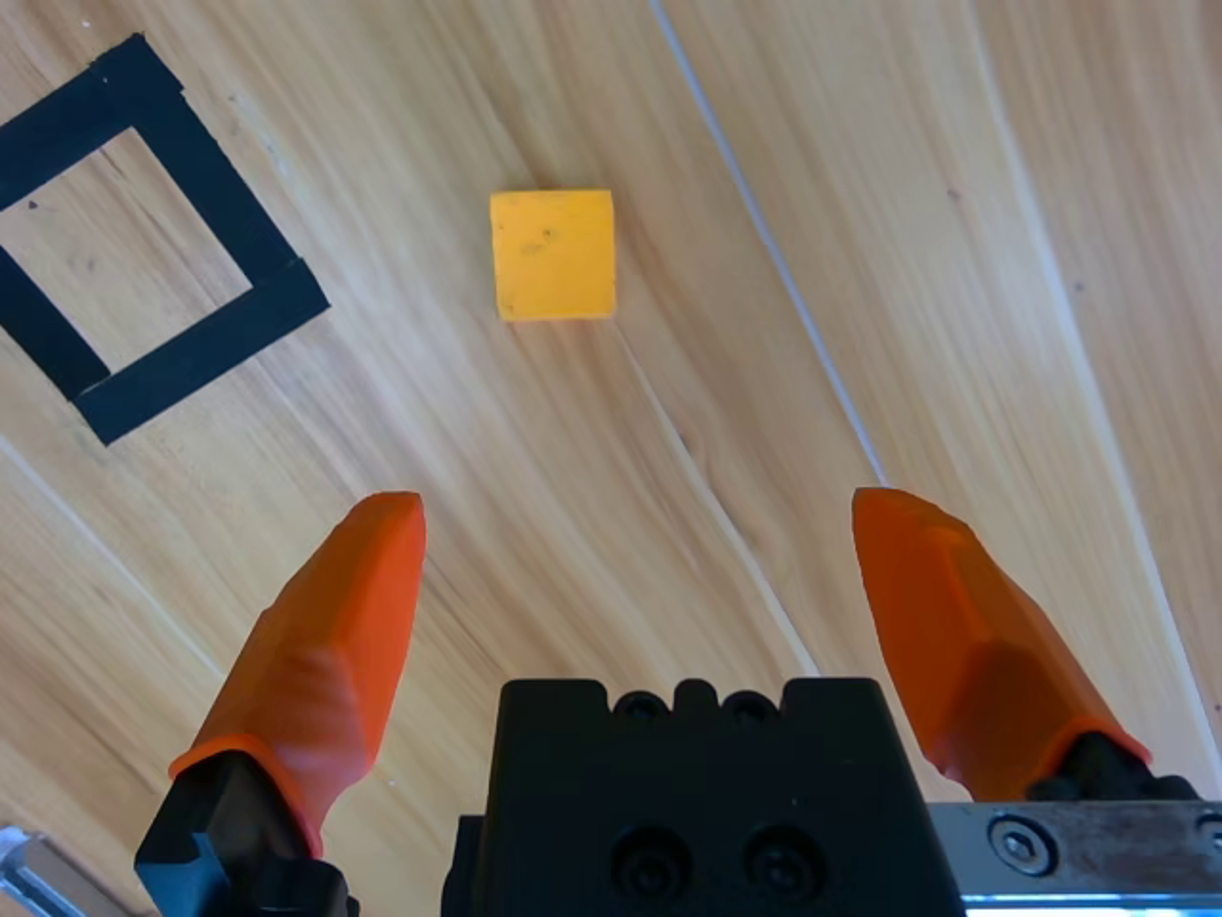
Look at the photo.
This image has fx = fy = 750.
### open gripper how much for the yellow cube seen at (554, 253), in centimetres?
Approx. 3.9 centimetres

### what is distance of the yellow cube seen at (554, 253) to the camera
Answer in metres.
Approx. 0.240 metres

